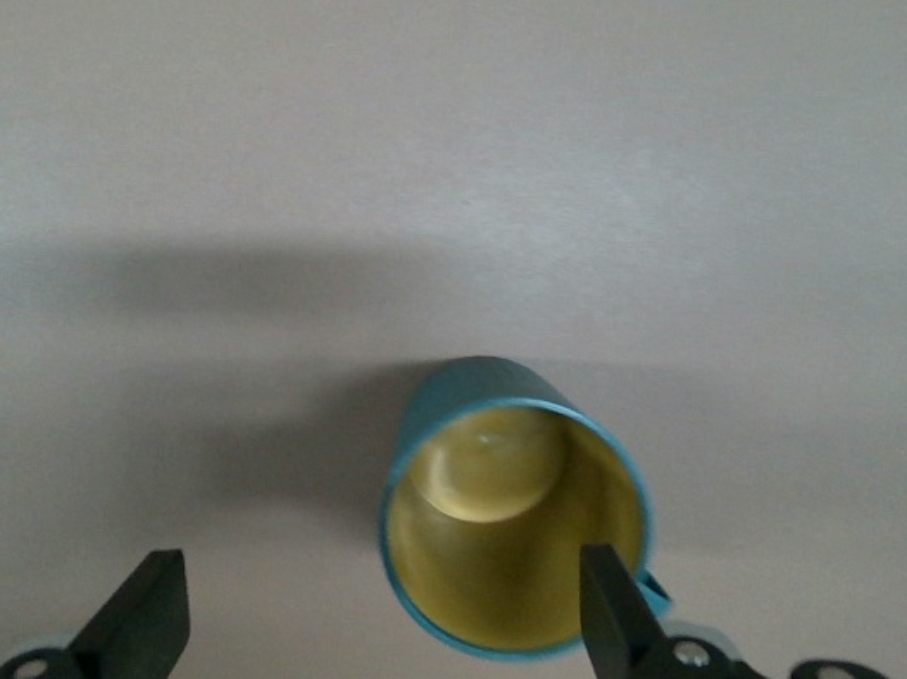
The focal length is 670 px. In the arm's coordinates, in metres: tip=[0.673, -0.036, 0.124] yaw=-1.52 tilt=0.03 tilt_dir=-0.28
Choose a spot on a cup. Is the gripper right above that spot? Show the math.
Cup: pixel (507, 478)
Where the gripper would land: (392, 491)
Error right in the picture: about 0.046 m
Error up in the picture: about -0.023 m
Picture right, in the arm's axes = (cos(yaw), sin(yaw)) = (cos(-1.52), sin(-1.52)) = (0.051, -0.999)
Picture up, in the arm's axes = (-sin(yaw), cos(yaw)) = (0.999, 0.051)
Move = error right * picture right + error up * picture up = 0.046 * (0.051, -0.999) + (-0.023) * (0.999, 0.051) = (-0.021, -0.047) m
Target = tip + move = (0.673, -0.036) + (-0.021, -0.047) = (0.652, -0.083) m
Distance to move = sqrt((-0.021)^2 + (-0.047)^2) = 0.051 m
Lined up (within 0.02 m)? 0.051 >= 0.02, so no
